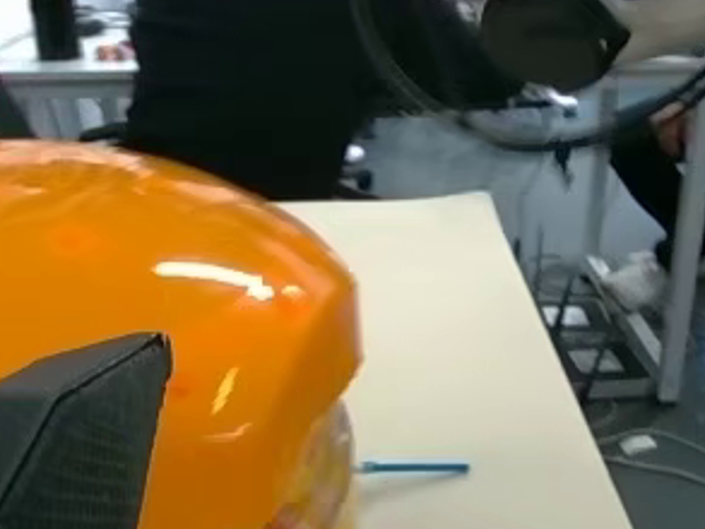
Taking depth into account, point (152, 299) and point (121, 513) are 0.06 m apart.
The distance from the camera to point (229, 364) is 0.15 m.
The depth of point (261, 506) is 0.14 m.
Going straight from point (309, 330) to point (261, 506) covers 0.03 m.
Taking depth into account, point (398, 455) and point (314, 479) are 0.30 m apart.
In camera coordinates, point (121, 513) has a depth of 0.09 m.
In camera coordinates, point (314, 479) has a depth of 0.16 m.
The camera is separated from point (398, 455) by 0.46 m.
